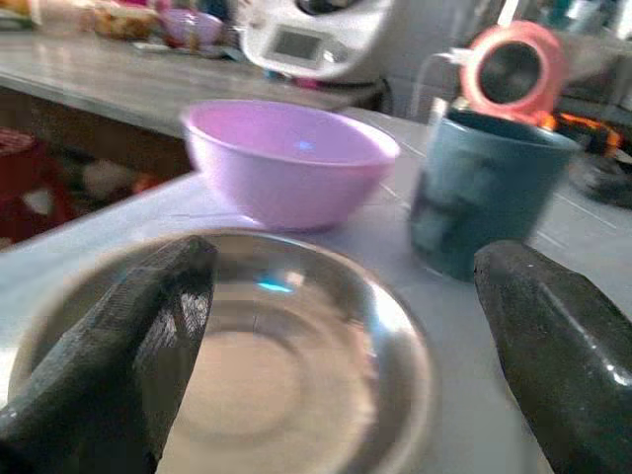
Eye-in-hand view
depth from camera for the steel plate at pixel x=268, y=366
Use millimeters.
Close to 169 mm.

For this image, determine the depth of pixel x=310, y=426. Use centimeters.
Estimated at 15 cm.

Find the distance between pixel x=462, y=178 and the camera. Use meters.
That's 0.21 m.

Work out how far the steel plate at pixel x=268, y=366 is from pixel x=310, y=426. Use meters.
I get 0.03 m.

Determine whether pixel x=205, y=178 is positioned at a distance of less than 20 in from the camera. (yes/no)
yes

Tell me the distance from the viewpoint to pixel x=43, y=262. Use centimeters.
About 20 cm.

